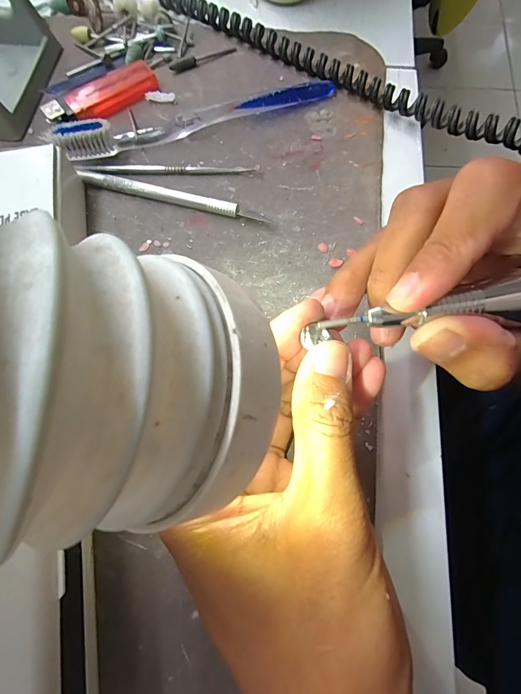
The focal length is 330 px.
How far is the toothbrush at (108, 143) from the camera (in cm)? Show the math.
Edges: (51, 142), (333, 95)
Physical size parallel to the image plane ≈ 18.7 cm
Apparent size = √((333 - 51)² + (142 - 95)²) = 286 px
Depth = focal length · physical size / apparent size = 330 · 18.7 / 286 = 21.6 cm
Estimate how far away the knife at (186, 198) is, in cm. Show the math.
Edges: (77, 175), (269, 219)
Physical size parallel to the image plane ≈ 12.2 cm
Apparent size = √((269 - 77)² + (219 - 175)²) = 197 px
Depth = focal length · physical size / apparent size = 330 · 12.2 / 197 = 20.4 cm
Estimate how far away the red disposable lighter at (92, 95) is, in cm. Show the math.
Edges: (48, 122), (154, 71)
Physical size parallel to the image plane ≈ 8.1 cm
Apparent size = √((154 - 48)² + (122 - 71)²) = 118 px
Depth = focal length · physical size / apparent size = 330 · 8.1 / 118 = 22.7 cm
